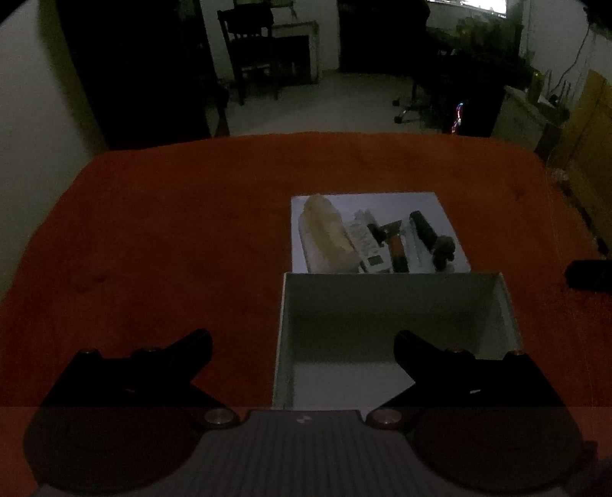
What is the depth value of the open white cardboard box at x=394, y=298? [centimeters]
Not visible? Then just say "null".
about 43.7 centimetres
Looking at this photo, would you say the spot at x=270, y=97 is nearer to the camera than the spot at x=389, y=187? Answer yes or no.
no
